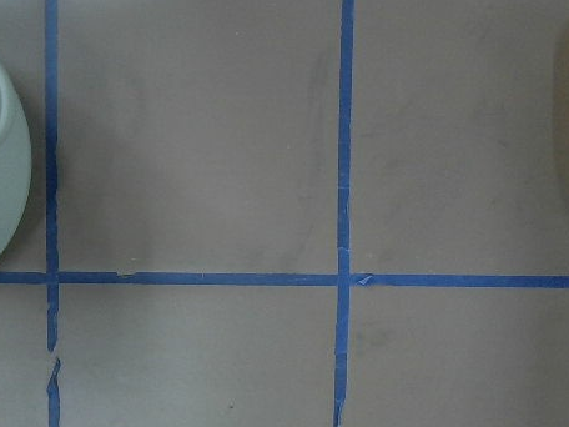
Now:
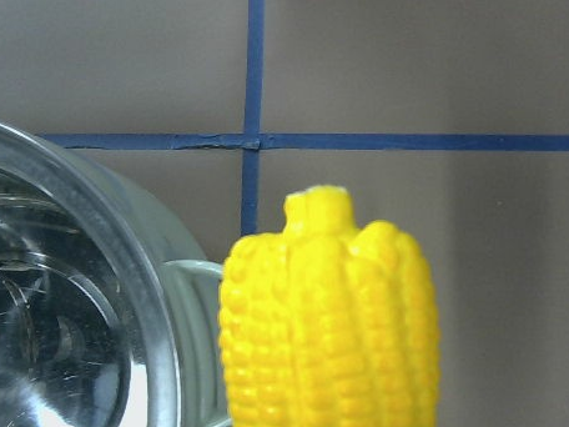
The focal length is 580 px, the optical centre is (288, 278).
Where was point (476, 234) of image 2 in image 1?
[219, 57]
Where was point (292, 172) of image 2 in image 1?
[82, 9]
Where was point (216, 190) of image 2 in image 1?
[25, 24]
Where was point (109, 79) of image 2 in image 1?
out of view
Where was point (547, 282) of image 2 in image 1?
[270, 93]
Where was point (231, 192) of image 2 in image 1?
[37, 26]
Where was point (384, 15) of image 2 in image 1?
out of view
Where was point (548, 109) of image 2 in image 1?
out of view
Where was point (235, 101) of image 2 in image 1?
out of view
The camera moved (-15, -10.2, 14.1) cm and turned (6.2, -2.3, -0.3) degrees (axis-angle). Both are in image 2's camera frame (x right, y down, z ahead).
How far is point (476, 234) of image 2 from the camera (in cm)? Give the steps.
Match in image 1: (219, 57)
Lens distortion: small
With the camera's turn undone = (219, 57) rotated by (-6.2, 2.3, 0.3) degrees = (245, 127)
Disparity in x = 245 - 476 = -231 px
Pixels from centre = 245 - 288 = -43 px
Depth = (focal length * move right - pixels from centre * move ahead) / disparity = (580 * (-15) - (-43) * 14.1) / (-231) = (-8700 - (-606.3)) / (-231) = -8093.7 / (-231) = 35.0 cm
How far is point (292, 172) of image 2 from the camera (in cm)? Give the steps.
Match in image 1: (82, 9)
Lens distortion: small
With the camera's turn undone = (82, 9) rotated by (-6.2, 2.3, 0.3) degrees = (117, 84)
Disparity in x = 117 - 292 = -175 px
Pixels from centre = 117 - 288 = -171 px
Depth = (focal length * move right - pixels from centre * move ahead) / disparity = (580 * (-15) - (-171) * 14.1) / (-175) = (-8700 - (-2411.1)) / (-175) = -6288.9 / (-175) = 35.9 cm
